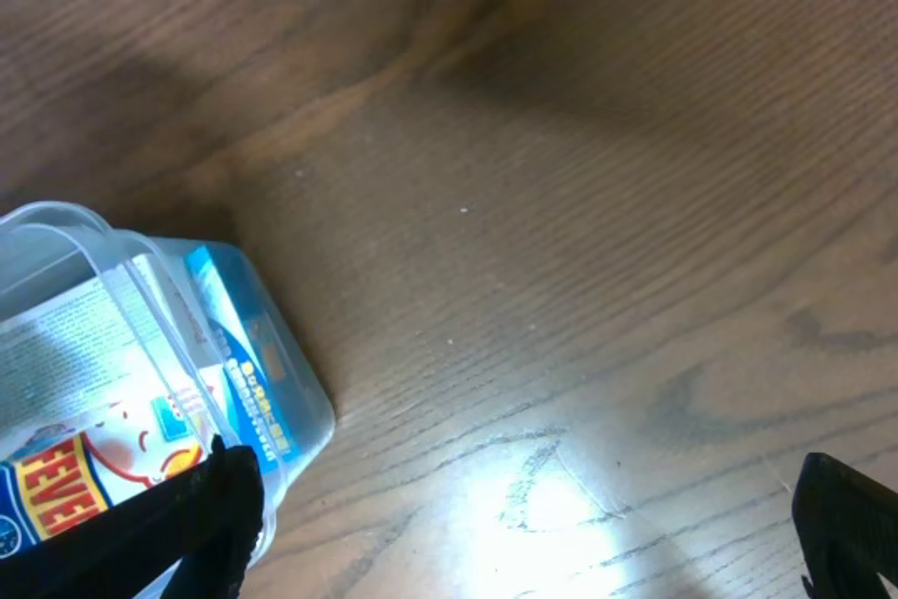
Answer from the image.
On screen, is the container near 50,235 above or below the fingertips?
above
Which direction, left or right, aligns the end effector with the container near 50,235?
left
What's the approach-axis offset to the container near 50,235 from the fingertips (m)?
0.090 m
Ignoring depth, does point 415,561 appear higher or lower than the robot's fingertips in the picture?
lower
